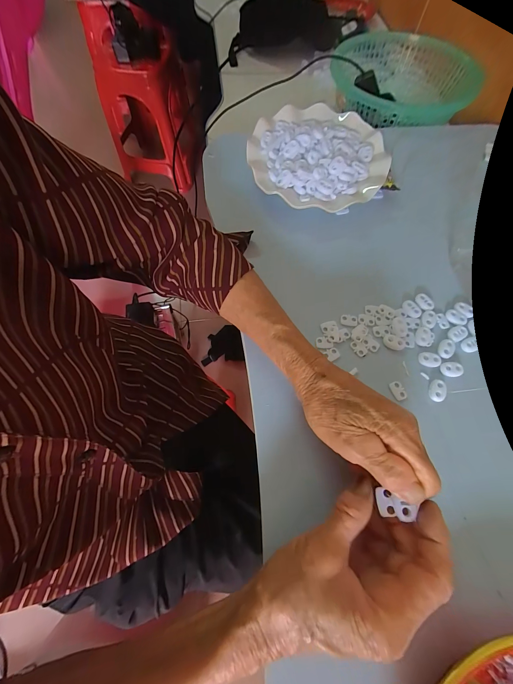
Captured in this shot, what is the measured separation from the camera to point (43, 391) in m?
0.191

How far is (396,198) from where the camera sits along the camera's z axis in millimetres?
348

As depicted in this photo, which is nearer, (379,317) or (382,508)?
(382,508)

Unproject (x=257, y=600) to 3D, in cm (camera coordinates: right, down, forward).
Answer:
(0.0, 16.0, 16.7)

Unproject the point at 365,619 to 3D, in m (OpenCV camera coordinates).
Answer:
(0.061, 0.154, 0.150)

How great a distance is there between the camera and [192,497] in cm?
33.4

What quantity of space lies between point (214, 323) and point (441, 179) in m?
0.838

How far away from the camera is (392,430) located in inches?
7.06

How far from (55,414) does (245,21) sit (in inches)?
31.34

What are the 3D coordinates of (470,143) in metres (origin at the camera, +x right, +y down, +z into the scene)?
(0.308, -0.286, 0.391)

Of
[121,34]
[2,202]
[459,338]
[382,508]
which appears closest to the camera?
[2,202]

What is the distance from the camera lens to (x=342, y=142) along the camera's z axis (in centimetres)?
34.9

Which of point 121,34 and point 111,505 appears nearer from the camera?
point 111,505

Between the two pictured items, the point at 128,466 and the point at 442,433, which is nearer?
the point at 128,466

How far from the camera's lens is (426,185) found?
0.362 metres

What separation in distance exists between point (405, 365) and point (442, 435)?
11.0cm

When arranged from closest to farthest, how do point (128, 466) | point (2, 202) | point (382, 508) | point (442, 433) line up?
point (2, 202), point (382, 508), point (128, 466), point (442, 433)

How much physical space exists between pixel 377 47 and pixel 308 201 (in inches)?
15.29

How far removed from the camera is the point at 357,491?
0.623ft

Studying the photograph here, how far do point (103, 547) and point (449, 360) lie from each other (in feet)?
1.391

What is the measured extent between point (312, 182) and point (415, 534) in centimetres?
35.8

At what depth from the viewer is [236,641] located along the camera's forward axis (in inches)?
6.33

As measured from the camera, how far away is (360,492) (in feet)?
0.618
